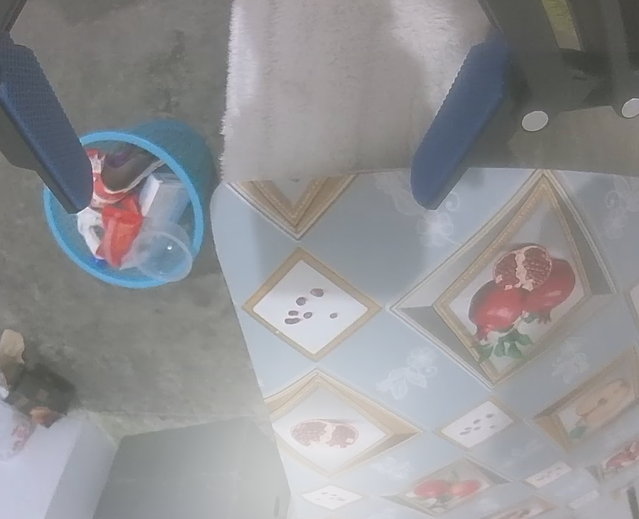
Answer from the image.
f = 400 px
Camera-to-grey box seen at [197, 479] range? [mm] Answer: 936 millimeters
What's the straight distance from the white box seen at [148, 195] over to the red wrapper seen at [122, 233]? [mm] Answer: 64 millimeters
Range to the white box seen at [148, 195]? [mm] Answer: 483 millimeters
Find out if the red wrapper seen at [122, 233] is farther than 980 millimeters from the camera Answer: no
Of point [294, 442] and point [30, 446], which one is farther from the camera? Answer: point [30, 446]
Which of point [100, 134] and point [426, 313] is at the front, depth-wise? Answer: point [426, 313]
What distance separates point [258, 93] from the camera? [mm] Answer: 173 millimeters
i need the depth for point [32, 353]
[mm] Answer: 949 millimeters
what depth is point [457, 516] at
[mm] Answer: 418 millimeters
